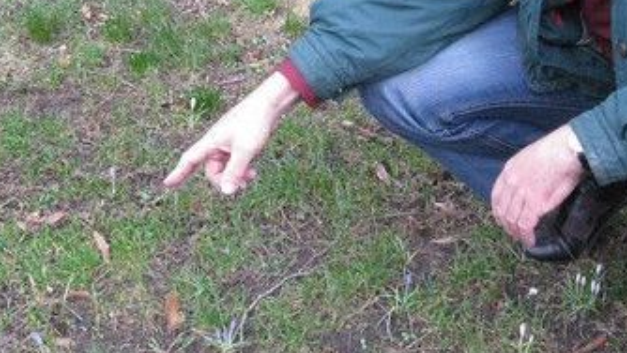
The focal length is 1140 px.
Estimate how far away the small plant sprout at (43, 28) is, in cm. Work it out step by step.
Endpoints: (23, 25), (63, 25)
Physical size ≈ 14.6 cm
Apparent size = 63 - 23 = 40 px
Depth = focal length × physical size / apparent size = 1140 × 14.6 / 40 = 416.1 cm
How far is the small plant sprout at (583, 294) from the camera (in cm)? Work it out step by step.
Endpoints: (583, 263), (583, 316)
Physical size ≈ 14.0 cm
Apparent size = 316 - 263 = 53 px
Depth = focal length × physical size / apparent size = 1140 × 14.0 / 53 = 301.1 cm
